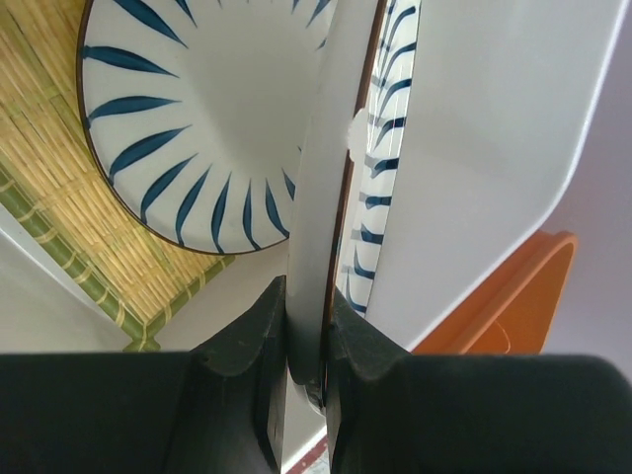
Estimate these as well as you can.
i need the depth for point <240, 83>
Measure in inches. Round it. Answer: 9 inches
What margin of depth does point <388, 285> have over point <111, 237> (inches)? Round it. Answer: 2 inches
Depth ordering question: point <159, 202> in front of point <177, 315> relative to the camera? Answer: Yes
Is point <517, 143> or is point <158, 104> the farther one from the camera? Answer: Point <517, 143>
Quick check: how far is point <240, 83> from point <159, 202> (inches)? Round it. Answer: 3 inches
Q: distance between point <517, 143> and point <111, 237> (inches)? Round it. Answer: 11 inches
